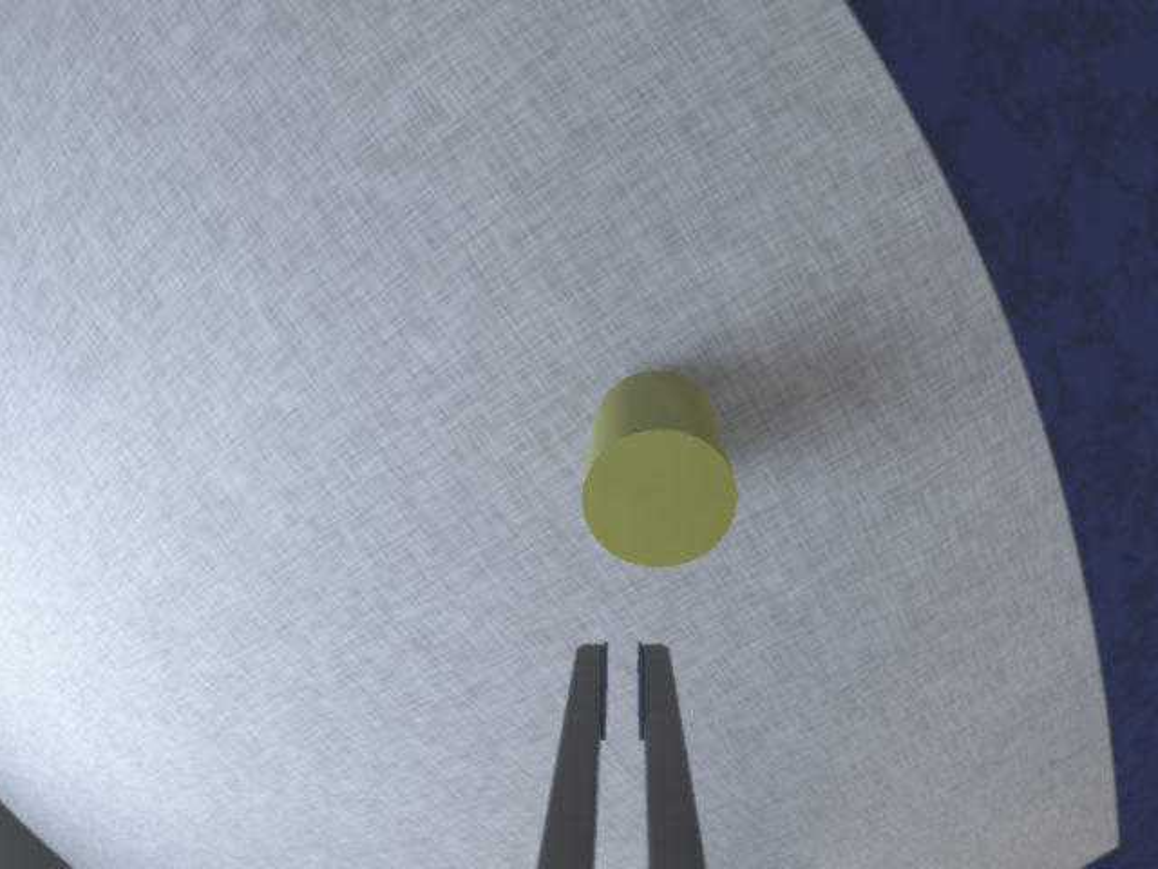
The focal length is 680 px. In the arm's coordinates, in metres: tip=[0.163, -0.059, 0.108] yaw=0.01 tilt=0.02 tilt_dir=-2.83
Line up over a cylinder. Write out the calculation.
Cylinder: pixel (657, 473)
Spot straight below the gripper: (628, 466)
Gap right in the picture ≈ 0.009 m
Gap up in the picture ≈ -0.002 m
Picture right, in the arm's axes = (cos(yaw), sin(yaw)) = (cos(0.01), sin(0.01)) = (1.000, 0.010)
Picture up, in the arm's axes = (-sin(yaw), cos(yaw)) = (-0.010, 1.000)
Move = gap right × picture right + gap up × picture up = 0.009 × (1.000, 0.010) + (-0.002) × (-0.010, 1.000) = (0.009, -0.002) m
Goal = tip + move = (0.163, -0.059) + (0.009, -0.002) = (0.172, -0.061) m
Distance to move = √(0.009² + (-0.002)²) = 0.009 m
Lined up to begin with (within 0.02 m)? 0.009 < 0.02, so yes
